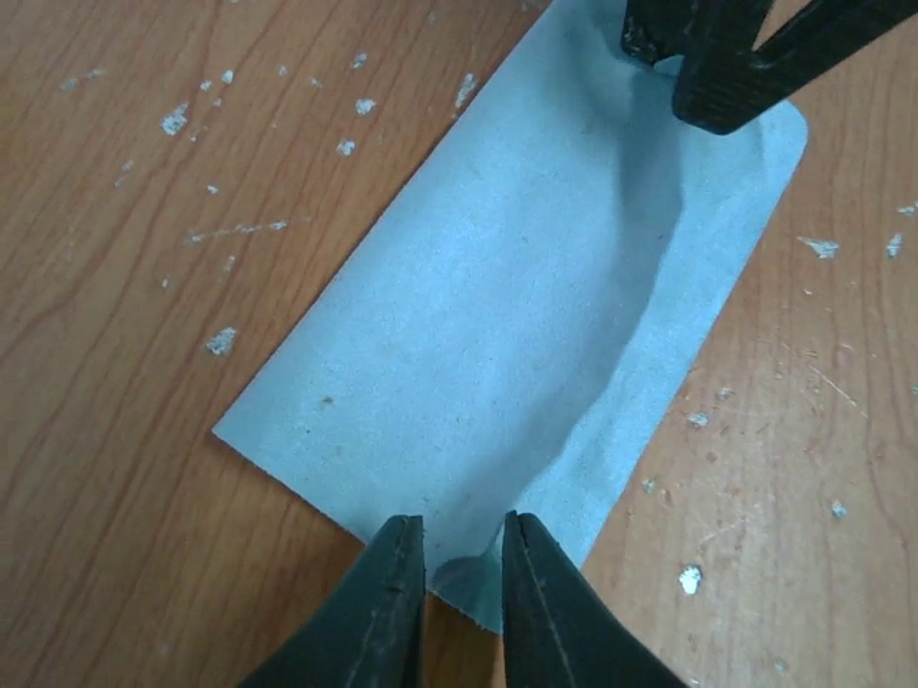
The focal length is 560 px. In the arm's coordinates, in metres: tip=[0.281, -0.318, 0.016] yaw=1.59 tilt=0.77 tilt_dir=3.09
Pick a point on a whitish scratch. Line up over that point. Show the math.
Whitish scratch: at (826, 250)
Going straight down, the gripper lands at: (459, 550)
Error right in the picture ≈ 0.084 m
Error up in the picture ≈ 0.063 m
Picture right, in the arm's axes = (cos(yaw), sin(yaw)) = (cos(1.59), sin(1.59)) = (-0.019, 1.000)
Picture up, in the arm's axes = (-sin(yaw), cos(yaw)) = (-1.000, -0.019)
Move = error right × picture right + error up × picture up = 0.084 × (-0.019, 1.000) + 0.063 × (-1.000, -0.019) = (-0.065, 0.083) m
Goal = tip + move = (0.281, -0.318) + (-0.065, 0.083) = (0.216, -0.235) m
Length of the move = √((-0.065)² + 0.083²) = 0.105 m
Already lined up (within 0.02 m)? 0.105 ≥ 0.02, so no
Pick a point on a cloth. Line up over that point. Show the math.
Cloth: at (495, 354)
Going straight down, the gripper lands at: (459, 550)
Error right in the picture ≈ 0.008 m
Error up in the picture ≈ 0.037 m
Picture right, in the arm's axes = (cos(yaw), sin(yaw)) = (cos(1.59), sin(1.59)) = (-0.019, 1.000)
Picture up, in the arm's axes = (-sin(yaw), cos(yaw)) = (-1.000, -0.019)
Move = error right × picture right + error up × picture up = 0.008 × (-0.019, 1.000) + 0.037 × (-1.000, -0.019) = (-0.037, 0.007) m
Goal = tip + move = (0.281, -0.318) + (-0.037, 0.007) = (0.244, -0.311) m
Length of the move = √((-0.037)² + 0.007²) = 0.038 m
Already lined up (within 0.02 m)? 0.038 ≥ 0.02, so no
